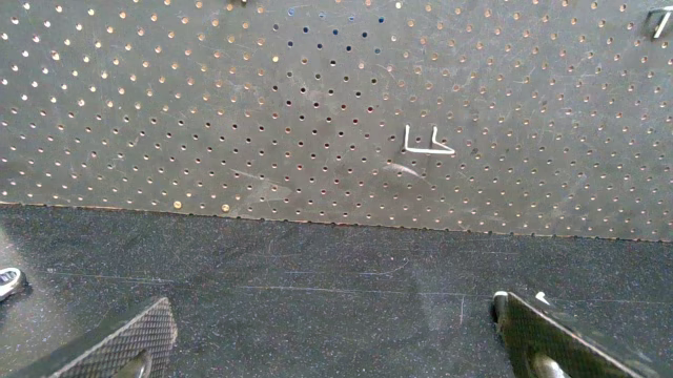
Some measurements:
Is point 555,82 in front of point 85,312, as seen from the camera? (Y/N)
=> N
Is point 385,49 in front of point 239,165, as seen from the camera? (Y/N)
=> Y
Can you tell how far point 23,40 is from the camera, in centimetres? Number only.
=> 29.7
